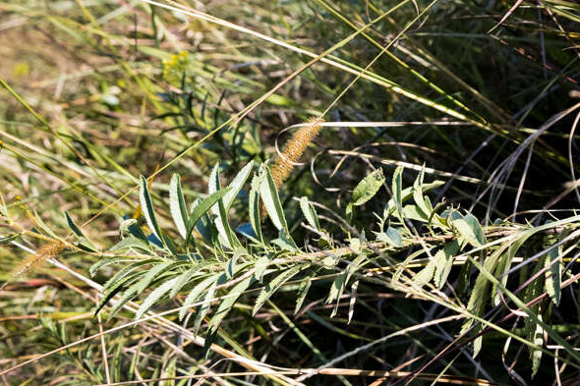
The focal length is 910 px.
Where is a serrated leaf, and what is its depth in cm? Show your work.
Position in the image: (178, 206)
Endpoints: (174, 174), (183, 237)
Size in the image = sqrt((183 - 174)^2 + (237 - 174)^2) = 64 px
Physical size ≈ 4.7 cm
Distance from the camera = focal length * physical size / size in the image = 910 * 4.7 / 64 = 66.8 cm
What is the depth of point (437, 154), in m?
0.946
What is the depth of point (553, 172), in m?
0.886
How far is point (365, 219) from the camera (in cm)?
92.4
